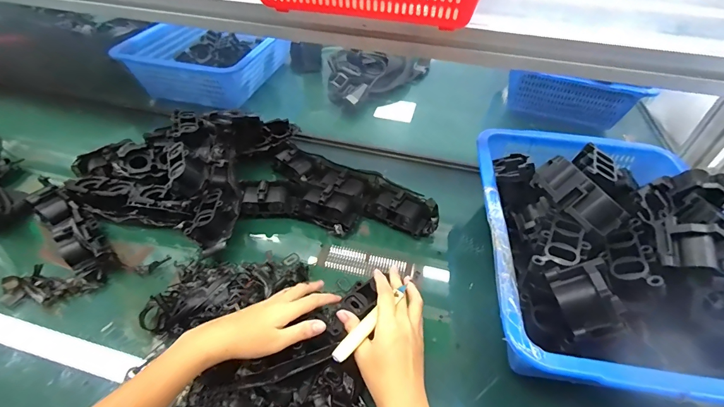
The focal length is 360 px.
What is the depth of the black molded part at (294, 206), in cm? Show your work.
Opposite edges: (243, 193), (362, 217)
Actual size ≈ 19.8 cm
Apparent size = √((362 - 243)² + (217 - 193)²) = 121 px
Distance = focal length × actual size / apparent size = 360 × 19.8 / 121 = 58.9 cm
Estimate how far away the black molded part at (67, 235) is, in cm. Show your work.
Opposite edges: (39, 178), (116, 268)
Actual size ≈ 17.7 cm
Apparent size = √((116 - 39)² + (268 - 178)²) = 118 px
Distance = focal length × actual size / apparent size = 360 × 17.7 / 118 = 54.0 cm
